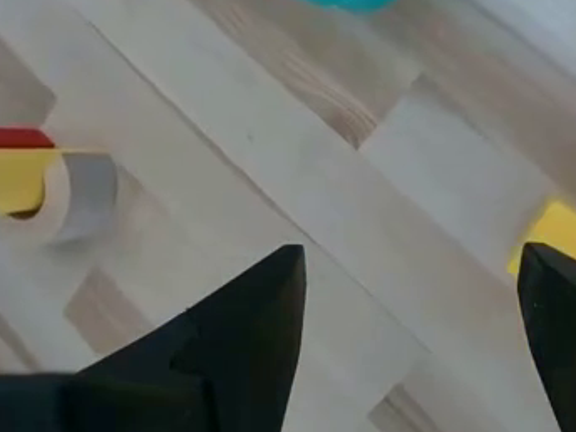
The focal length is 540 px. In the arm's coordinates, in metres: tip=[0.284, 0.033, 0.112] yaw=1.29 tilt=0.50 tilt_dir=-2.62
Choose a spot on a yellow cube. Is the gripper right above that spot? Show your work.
Yellow cube: pixel (563, 230)
Where the gripper would land: (499, 216)
Gap right in the picture ≈ 0.024 m
Gap up in the picture ≈ -0.004 m
Picture right, in the arm's axes = (cos(yaw), sin(yaw)) = (cos(1.29), sin(1.29)) = (0.277, 0.961)
Picture up, in the arm's axes = (-sin(yaw), cos(yaw)) = (-0.961, 0.277)
Move = gap right × picture right + gap up × picture up = 0.024 × (0.277, 0.961) + (-0.004) × (-0.961, 0.277) = (0.010, 0.022) m
Target = tip + move = (0.284, 0.033) + (0.010, 0.022) = (0.294, 0.055) m
Length of the move = √(0.010² + 0.022²) = 0.024 m
Lined up (within 0.02 m)? 0.024 ≥ 0.02, so no
